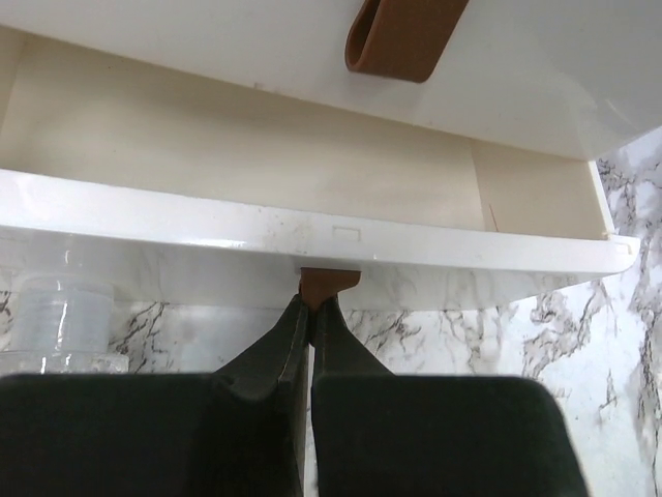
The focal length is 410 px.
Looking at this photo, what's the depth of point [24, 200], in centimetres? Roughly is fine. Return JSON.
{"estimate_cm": 9}
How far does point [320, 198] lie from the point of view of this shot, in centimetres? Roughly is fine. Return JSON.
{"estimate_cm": 20}
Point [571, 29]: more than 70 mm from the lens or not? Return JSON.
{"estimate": true}
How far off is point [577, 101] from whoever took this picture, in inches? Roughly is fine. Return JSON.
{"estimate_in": 5}
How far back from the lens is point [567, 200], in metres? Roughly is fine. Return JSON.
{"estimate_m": 0.18}
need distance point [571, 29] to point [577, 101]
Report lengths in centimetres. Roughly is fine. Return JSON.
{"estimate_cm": 4}
